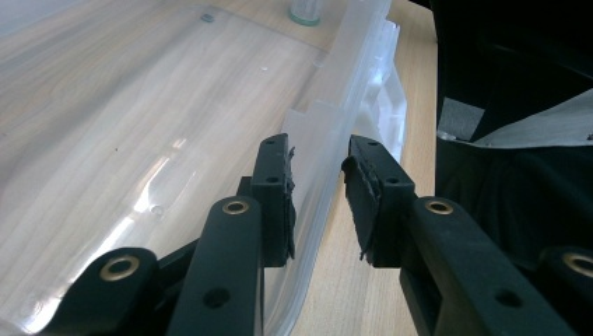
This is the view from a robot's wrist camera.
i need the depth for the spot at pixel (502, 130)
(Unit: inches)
roughly 14.3 in
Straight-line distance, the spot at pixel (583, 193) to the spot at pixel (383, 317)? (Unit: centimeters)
roughly 20.5 cm
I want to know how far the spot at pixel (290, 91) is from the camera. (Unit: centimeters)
roughly 26.7 cm
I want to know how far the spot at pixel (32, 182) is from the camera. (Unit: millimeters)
roughly 168 mm
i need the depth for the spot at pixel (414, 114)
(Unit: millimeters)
roughly 292 mm
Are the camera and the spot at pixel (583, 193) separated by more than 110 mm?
yep
